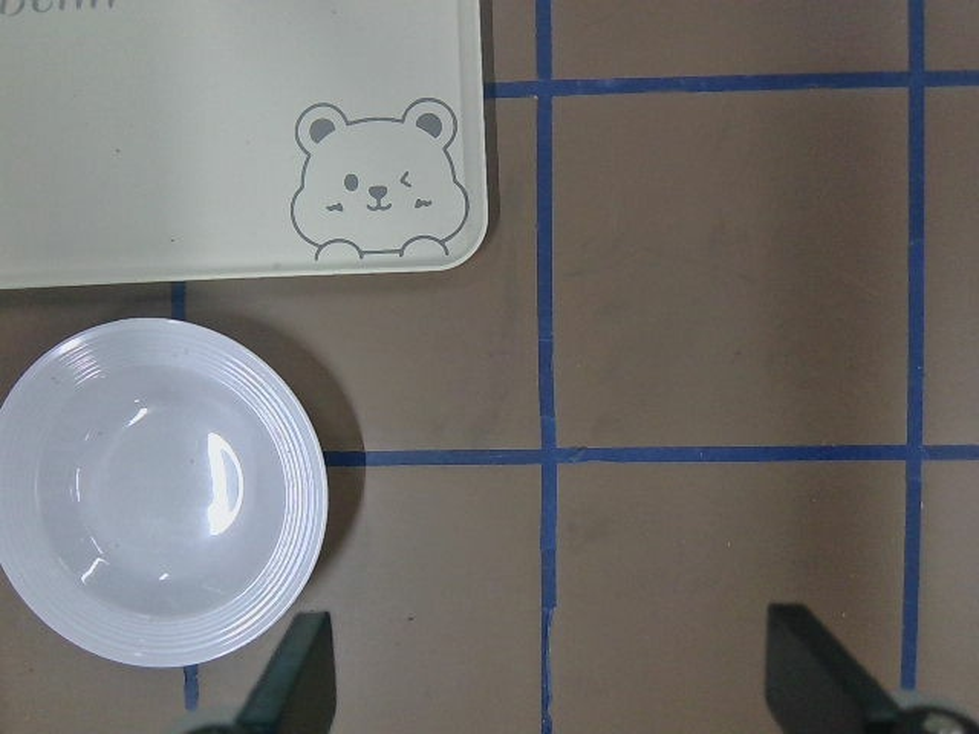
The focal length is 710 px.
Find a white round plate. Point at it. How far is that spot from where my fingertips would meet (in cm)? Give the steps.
Where the fingertips would meet: at (546, 627), depth ≈ 16.0 cm
White round plate: at (164, 473), depth ≈ 47.1 cm
Ahead = object depth − fingertip depth = 47.1 − 16.0 = 31.1 cm
Right of the fingertips ≈ -23.3 cm
Down from the fingertips ≈ 1.4 cm
Straight-line distance = √(ahead² + right² + down²) = √(31.1² + (-23.3)² + 1.4²) = 38.9 cm
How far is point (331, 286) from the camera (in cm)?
46.5
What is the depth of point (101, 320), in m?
0.472
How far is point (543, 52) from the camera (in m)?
0.453
